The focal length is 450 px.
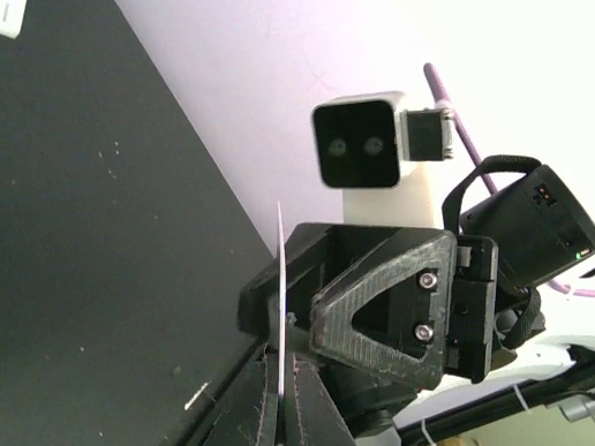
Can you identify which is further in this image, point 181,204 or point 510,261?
point 181,204

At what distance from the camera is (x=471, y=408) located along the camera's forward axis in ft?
2.403

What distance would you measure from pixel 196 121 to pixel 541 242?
0.631 m

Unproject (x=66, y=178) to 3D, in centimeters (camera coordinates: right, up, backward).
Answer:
(-20.7, 4.0, -39.4)

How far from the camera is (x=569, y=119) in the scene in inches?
25.33

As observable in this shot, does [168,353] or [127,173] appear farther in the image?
[127,173]

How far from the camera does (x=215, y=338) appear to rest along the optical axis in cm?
46.6

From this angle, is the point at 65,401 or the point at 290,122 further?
the point at 290,122

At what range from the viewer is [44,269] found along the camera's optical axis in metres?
0.325

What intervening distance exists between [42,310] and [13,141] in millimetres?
151

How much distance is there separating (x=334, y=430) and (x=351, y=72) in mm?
693

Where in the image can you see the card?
[281, 271]

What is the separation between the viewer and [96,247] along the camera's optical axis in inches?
15.10

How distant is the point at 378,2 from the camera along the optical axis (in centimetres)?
67.4

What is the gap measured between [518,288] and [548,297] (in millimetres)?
127

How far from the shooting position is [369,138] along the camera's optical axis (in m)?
0.208

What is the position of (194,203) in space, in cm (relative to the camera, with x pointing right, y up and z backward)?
(-13.3, 2.5, -57.7)

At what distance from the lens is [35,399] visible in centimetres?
27.0
